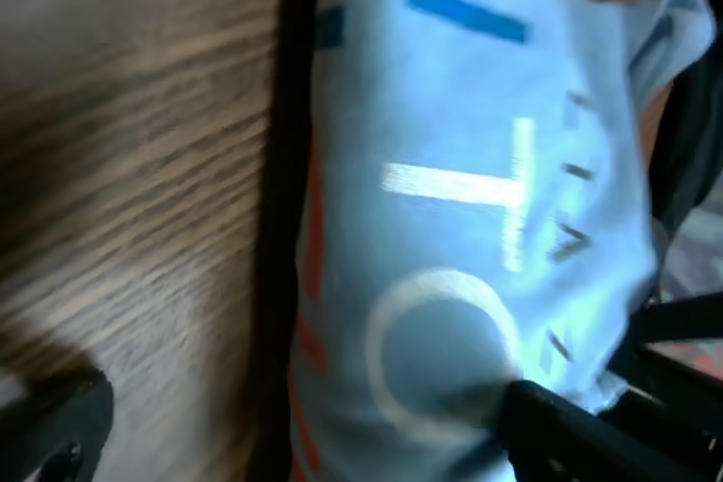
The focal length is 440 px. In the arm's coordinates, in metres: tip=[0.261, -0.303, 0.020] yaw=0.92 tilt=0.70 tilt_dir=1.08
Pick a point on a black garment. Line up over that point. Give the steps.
Black garment: at (698, 134)
Going straight down, the gripper lands at: (306, 395)
Error right in the picture: about 0.402 m
Error up in the picture: about 0.031 m
Picture right, in the arm's axes = (cos(yaw), sin(yaw)) = (cos(0.92), sin(0.92)) = (0.606, 0.796)
Picture up, in the arm's axes = (-sin(yaw), cos(yaw)) = (-0.796, 0.606)
Move = error right * picture right + error up * picture up = 0.402 * (0.606, 0.796) + 0.031 * (-0.796, 0.606) = (0.219, 0.339) m
Target = tip + move = (0.261, -0.303) + (0.219, 0.339) = (0.480, 0.036) m
Length of the move = sqrt(0.219^2 + 0.339^2) = 0.404 m
Lined up already (within 0.02 m)? 0.404 >= 0.02, so no
